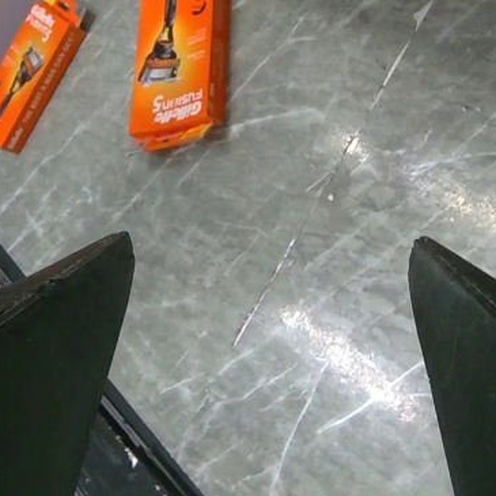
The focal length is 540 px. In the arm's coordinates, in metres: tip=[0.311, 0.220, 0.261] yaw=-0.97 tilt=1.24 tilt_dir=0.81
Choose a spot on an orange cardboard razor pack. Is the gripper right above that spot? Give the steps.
Orange cardboard razor pack: at (181, 69)
Spot straight below the gripper: (475, 309)
Offset right in the picture ≈ -0.245 m
Offset up in the picture ≈ 0.232 m
Picture right, in the arm's axes = (cos(yaw), sin(yaw)) = (cos(-0.97), sin(-0.97)) = (0.565, -0.825)
Picture up, in the arm's axes = (-sin(yaw), cos(yaw)) = (0.825, 0.565)
Move = offset right × picture right + offset up × picture up = -0.245 × (0.565, -0.825) + 0.232 × (0.825, 0.565) = (0.053, 0.333) m
Target = tip + move = (0.311, 0.220) + (0.053, 0.333) = (0.364, 0.553) m
Distance to move = √(0.053² + 0.333²) = 0.337 m
Lined up (within 0.02 m)? 0.337 ≥ 0.02, so no
